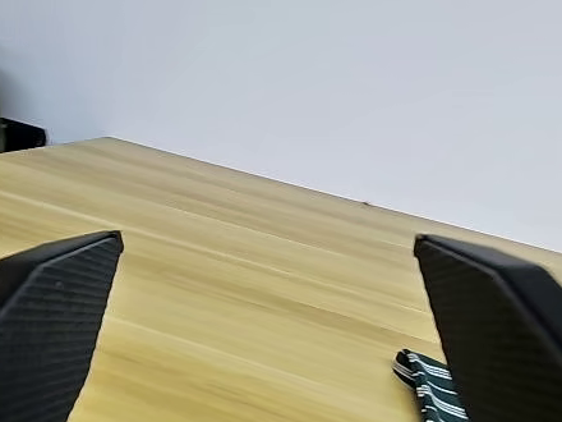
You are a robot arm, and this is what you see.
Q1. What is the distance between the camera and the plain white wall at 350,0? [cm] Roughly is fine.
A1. I'd estimate 77 cm.

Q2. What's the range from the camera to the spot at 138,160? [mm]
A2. I'd estimate 793 mm.

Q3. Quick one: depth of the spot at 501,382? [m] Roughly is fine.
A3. Roughly 0.07 m.

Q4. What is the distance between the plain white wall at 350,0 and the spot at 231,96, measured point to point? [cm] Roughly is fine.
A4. Best guess: 31 cm.

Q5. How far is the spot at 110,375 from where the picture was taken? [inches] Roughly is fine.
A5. 12 in, roughly.

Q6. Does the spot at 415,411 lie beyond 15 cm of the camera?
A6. Yes

